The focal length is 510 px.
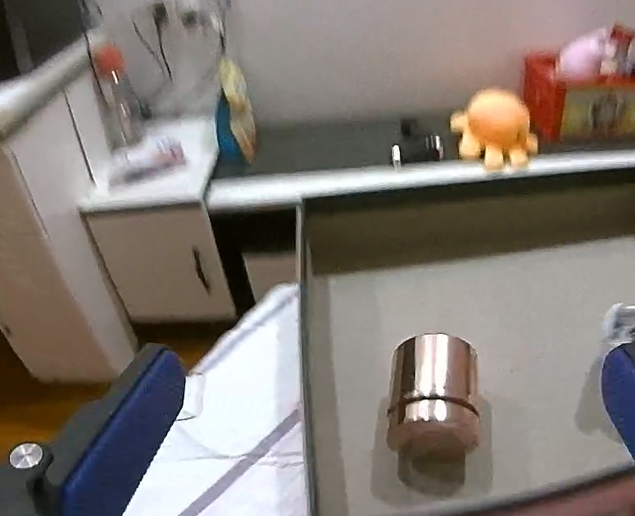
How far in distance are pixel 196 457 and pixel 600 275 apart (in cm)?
28.4

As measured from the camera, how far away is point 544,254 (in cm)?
33.7

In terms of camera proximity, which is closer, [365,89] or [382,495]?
[382,495]

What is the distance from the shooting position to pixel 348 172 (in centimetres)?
103.9

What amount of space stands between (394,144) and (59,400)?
41.51 inches

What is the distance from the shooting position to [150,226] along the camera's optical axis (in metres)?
1.034

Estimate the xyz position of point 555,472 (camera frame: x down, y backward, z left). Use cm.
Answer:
(10.9, -21.3, -11.2)

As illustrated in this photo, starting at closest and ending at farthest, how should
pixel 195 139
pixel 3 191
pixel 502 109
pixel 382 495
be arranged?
pixel 382 495 < pixel 3 191 < pixel 502 109 < pixel 195 139

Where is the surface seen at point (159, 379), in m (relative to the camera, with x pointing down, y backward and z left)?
(0.026, -0.101, 0.034)

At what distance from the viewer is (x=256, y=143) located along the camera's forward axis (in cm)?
120.3

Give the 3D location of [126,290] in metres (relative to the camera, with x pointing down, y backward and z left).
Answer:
(0.087, -1.168, 0.466)

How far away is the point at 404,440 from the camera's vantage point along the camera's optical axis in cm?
21.5

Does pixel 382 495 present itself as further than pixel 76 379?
No

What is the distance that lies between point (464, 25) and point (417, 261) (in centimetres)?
98.2

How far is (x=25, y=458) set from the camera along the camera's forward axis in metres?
0.072

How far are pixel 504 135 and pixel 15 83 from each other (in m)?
1.021

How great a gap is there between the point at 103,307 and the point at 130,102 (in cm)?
50.1

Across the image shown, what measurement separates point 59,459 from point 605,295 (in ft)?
1.062

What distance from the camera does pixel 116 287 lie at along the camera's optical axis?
1158 mm

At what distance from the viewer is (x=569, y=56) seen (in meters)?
1.003

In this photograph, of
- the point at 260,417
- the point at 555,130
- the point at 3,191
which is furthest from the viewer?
the point at 555,130

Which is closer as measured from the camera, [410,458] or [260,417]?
[410,458]

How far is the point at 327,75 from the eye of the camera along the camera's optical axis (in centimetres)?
119.7
